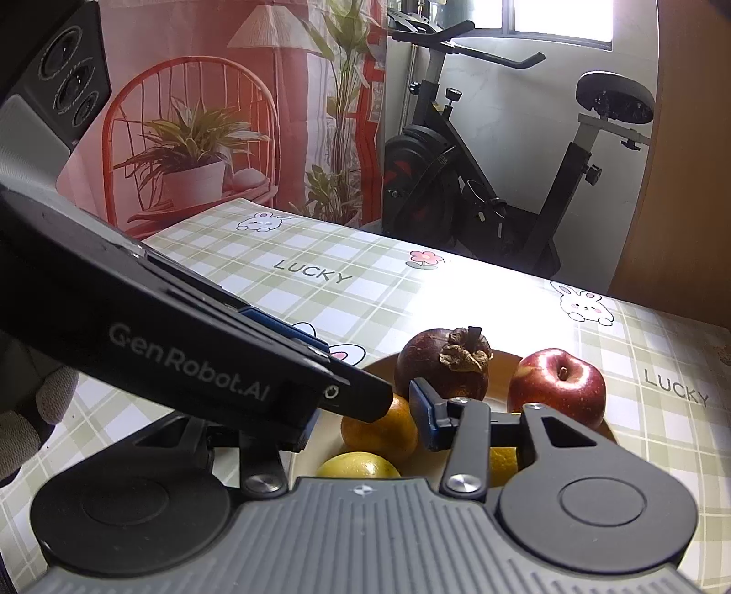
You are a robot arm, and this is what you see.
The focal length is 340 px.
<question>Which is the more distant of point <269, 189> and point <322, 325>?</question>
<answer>point <269, 189></answer>
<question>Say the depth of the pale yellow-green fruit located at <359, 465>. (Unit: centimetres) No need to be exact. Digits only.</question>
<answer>14</answer>
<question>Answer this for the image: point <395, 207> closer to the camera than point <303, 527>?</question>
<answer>nope</answer>
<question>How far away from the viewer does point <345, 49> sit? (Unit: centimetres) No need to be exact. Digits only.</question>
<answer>78</answer>
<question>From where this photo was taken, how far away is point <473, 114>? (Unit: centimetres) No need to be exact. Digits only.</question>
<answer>117</answer>
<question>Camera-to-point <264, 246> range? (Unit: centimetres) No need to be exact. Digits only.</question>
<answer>43</answer>
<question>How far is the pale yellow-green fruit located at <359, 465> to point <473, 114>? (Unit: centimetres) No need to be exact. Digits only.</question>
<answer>139</answer>
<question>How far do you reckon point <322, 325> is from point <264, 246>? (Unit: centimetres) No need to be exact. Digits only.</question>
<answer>19</answer>
